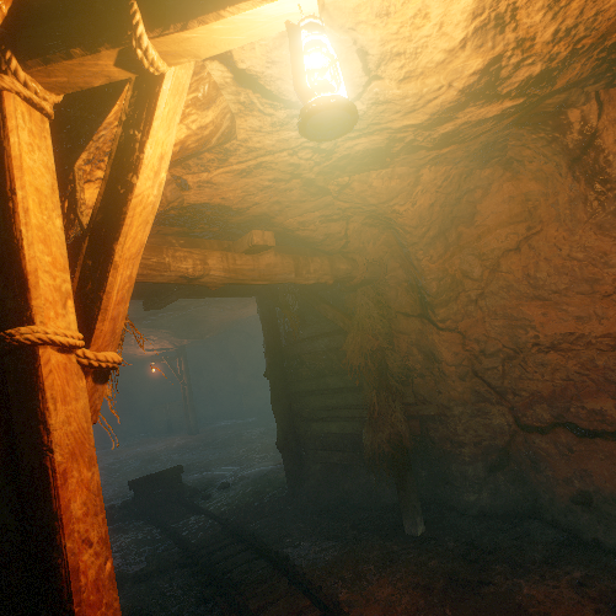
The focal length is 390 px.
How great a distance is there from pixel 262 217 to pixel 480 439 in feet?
14.1

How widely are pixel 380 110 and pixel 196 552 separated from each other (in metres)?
6.34

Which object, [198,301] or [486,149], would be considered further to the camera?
[198,301]

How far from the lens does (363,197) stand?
4.52m

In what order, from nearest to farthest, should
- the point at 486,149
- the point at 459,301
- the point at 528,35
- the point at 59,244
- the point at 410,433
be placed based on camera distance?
the point at 59,244
the point at 528,35
the point at 486,149
the point at 459,301
the point at 410,433

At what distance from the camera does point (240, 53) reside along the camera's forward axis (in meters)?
2.41

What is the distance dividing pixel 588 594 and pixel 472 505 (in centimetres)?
206

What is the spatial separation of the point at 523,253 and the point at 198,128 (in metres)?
3.81

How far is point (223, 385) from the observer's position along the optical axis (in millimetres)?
26825

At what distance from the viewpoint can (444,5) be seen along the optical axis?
215cm

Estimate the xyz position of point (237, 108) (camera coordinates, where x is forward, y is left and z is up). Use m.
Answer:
(2.90, 0.48, 1.40)

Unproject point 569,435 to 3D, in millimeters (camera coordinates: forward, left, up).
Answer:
(4500, -3179, -1553)

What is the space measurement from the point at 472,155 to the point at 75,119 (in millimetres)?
3711

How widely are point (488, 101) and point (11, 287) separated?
3.34 metres

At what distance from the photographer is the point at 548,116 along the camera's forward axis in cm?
364

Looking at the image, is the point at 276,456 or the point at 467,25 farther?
the point at 276,456

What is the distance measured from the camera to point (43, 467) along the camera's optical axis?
4.93ft

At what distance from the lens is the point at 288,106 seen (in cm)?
291

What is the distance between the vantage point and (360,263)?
5367 millimetres

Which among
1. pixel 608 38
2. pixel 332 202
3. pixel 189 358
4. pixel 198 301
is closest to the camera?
pixel 608 38

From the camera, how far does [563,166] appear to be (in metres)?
3.99

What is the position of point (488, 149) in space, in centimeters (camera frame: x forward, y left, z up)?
(417, -193, 168)

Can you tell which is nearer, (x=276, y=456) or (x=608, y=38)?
(x=608, y=38)
